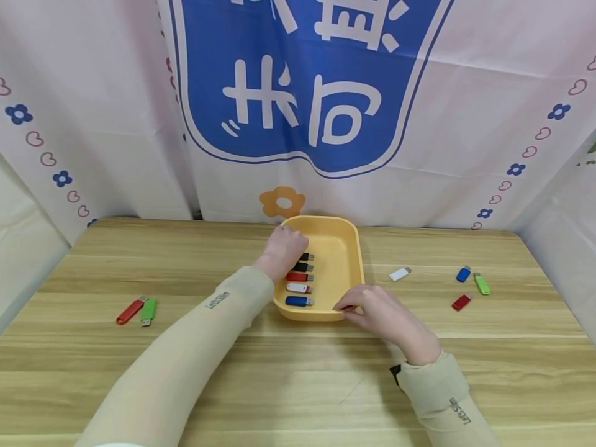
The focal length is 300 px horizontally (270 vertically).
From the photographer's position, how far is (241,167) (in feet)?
1.959

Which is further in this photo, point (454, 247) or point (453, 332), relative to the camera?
point (454, 247)

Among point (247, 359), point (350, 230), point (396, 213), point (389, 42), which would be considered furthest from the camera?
point (396, 213)

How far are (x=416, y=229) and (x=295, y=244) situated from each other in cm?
35.4

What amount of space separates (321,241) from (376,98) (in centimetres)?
32.5

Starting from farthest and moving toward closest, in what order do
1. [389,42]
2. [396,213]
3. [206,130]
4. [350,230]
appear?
[396,213]
[350,230]
[206,130]
[389,42]

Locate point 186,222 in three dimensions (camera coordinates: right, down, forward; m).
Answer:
(-0.250, -0.003, 0.709)

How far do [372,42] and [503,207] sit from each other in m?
0.514

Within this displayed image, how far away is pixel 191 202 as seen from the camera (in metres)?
0.715

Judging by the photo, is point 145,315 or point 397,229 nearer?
point 145,315

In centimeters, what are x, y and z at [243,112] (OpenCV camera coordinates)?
(-8.8, -20.1, 50.2)

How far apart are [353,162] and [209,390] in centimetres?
49.5

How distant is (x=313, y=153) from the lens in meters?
0.583

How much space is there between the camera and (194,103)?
0.494 metres

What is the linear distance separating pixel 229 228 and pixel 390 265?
0.368 m

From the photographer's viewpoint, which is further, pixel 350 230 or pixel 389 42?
pixel 350 230

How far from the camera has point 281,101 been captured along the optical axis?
0.510 m

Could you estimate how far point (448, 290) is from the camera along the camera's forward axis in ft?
1.873

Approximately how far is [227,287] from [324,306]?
209 millimetres

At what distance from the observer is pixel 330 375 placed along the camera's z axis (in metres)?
0.461

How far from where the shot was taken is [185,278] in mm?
597

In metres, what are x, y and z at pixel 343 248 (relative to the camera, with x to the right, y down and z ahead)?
(0.098, 0.059, 0.636)

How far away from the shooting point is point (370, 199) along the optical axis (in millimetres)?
664
